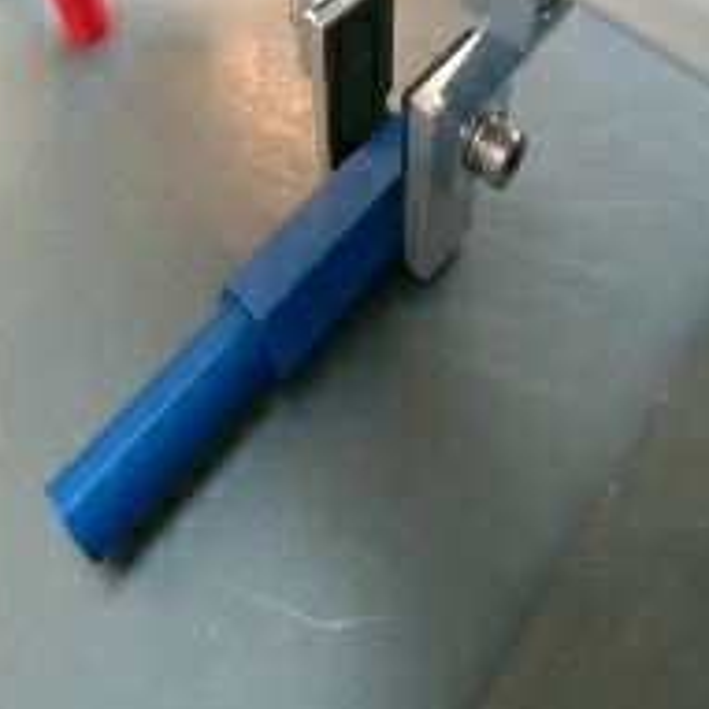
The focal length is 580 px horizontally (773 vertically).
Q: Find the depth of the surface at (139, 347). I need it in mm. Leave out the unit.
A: 140
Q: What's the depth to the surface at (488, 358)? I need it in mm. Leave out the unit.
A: 137
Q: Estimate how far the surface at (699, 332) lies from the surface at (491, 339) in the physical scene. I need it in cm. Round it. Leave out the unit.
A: 5
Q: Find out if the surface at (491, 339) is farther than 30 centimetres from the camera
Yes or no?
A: No
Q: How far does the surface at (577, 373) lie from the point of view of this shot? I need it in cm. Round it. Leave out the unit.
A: 13
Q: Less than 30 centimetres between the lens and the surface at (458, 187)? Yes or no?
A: Yes
